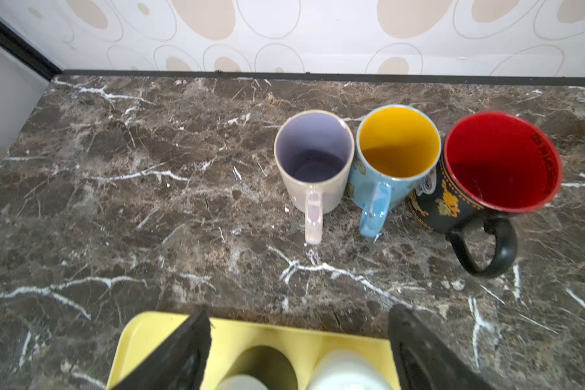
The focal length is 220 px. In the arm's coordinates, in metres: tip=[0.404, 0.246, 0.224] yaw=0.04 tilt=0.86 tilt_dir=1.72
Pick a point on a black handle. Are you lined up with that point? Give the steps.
Black handle: at (497, 225)
Going straight down, the gripper lands at: (318, 297)
Error right in the picture ≈ 0.174 m
Error up in the picture ≈ 0.061 m
Picture right, in the arm's axes = (cos(yaw), sin(yaw)) = (cos(0.04), sin(0.04)) = (0.999, 0.040)
Picture up, in the arm's axes = (-sin(yaw), cos(yaw)) = (-0.040, 0.999)
Move = error right × picture right + error up × picture up = 0.174 × (0.999, 0.040) + 0.061 × (-0.040, 0.999) = (0.171, 0.068) m
Target = tip + move = (0.404, 0.246) + (0.171, 0.068) = (0.575, 0.314) m
Distance to move = √(0.171² + 0.068²) = 0.184 m
Lined up (within 0.02 m)? 0.184 ≥ 0.02, so no
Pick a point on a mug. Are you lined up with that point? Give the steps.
Mug: at (497, 175)
Going straight down, the gripper lands at: (318, 297)
Error right in the picture ≈ 0.228 m
Error up in the picture ≈ 0.131 m
Picture right, in the arm's axes = (cos(yaw), sin(yaw)) = (cos(0.04), sin(0.04)) = (0.999, 0.040)
Picture up, in the arm's axes = (-sin(yaw), cos(yaw)) = (-0.040, 0.999)
Move = error right × picture right + error up × picture up = 0.228 × (0.999, 0.040) + 0.131 × (-0.040, 0.999) = (0.223, 0.140) m
Target = tip + move = (0.404, 0.246) + (0.223, 0.140) = (0.627, 0.386) m
Distance to move = √(0.223² + 0.140²) = 0.263 m
Lined up (within 0.02 m)? 0.263 ≥ 0.02, so no
